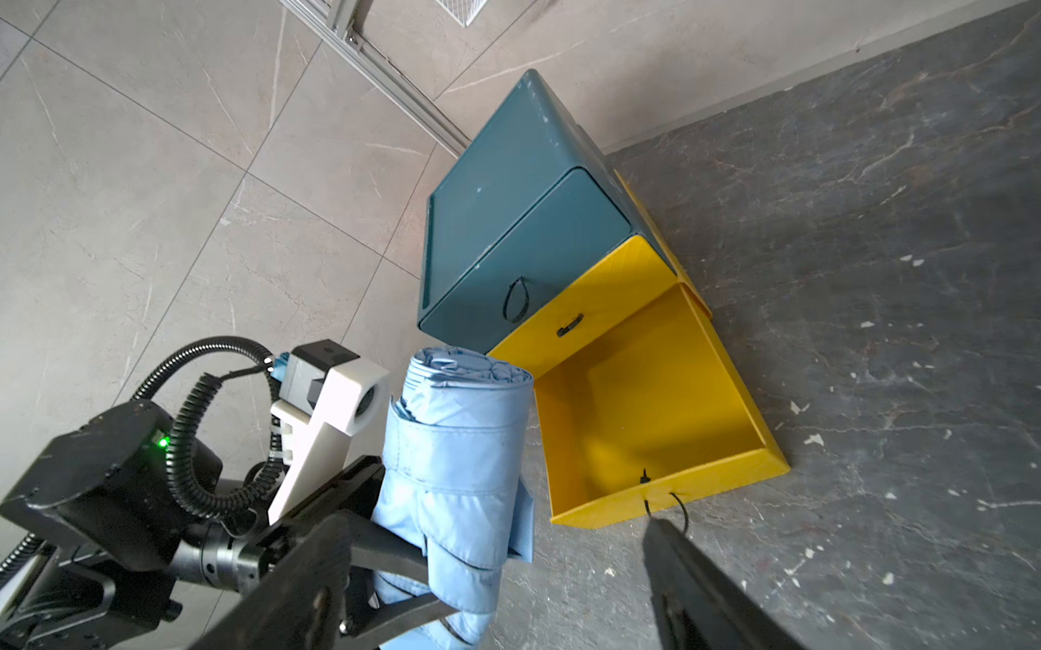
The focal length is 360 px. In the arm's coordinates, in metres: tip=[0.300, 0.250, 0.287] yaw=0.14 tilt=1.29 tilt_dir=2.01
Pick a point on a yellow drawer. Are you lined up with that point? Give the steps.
Yellow drawer: pixel (630, 276)
Spot straight below the gripper: (798, 613)
Error right in the image ≈ 0.001 m
Error up in the image ≈ 0.207 m
Image right, in the arm's axes = (cos(yaw), sin(yaw)) = (cos(0.14), sin(0.14)) = (0.990, 0.140)
Image up, in the arm's axes = (-sin(yaw), cos(yaw)) = (-0.140, 0.990)
Move = error right * image right + error up * image up = 0.001 * (0.990, 0.140) + 0.207 * (-0.140, 0.990) = (-0.028, 0.205) m
Goal = tip + move = (0.300, 0.250) + (-0.028, 0.205) = (0.272, 0.455) m
Distance to move = sqrt((-0.028)^2 + 0.205^2) = 0.207 m
Lined up (within 0.02 m)? 0.207 >= 0.02, so no
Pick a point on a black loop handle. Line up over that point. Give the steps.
Black loop handle: pixel (511, 285)
Spot straight below the gripper: (798, 613)
Error right in the image ≈ -0.070 m
Error up in the image ≈ 0.196 m
Image right, in the arm's axes = (cos(yaw), sin(yaw)) = (cos(0.14), sin(0.14)) = (0.990, 0.140)
Image up, in the arm's axes = (-sin(yaw), cos(yaw)) = (-0.140, 0.990)
Move = error right * image right + error up * image up = -0.070 * (0.990, 0.140) + 0.196 * (-0.140, 0.990) = (-0.097, 0.184) m
Goal = tip + move = (0.300, 0.250) + (-0.097, 0.184) = (0.203, 0.434) m
Distance to move = sqrt((-0.097)^2 + 0.184^2) = 0.208 m
Already lined up (within 0.02 m)? 0.208 >= 0.02, so no
